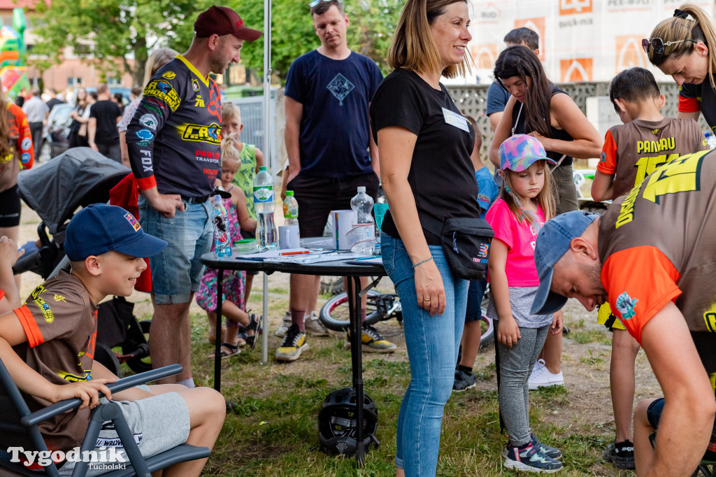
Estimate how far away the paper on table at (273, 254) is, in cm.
340.0
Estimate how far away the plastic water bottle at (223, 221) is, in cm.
391.9
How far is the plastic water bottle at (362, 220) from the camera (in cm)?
352.3
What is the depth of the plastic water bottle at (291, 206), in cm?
398.4
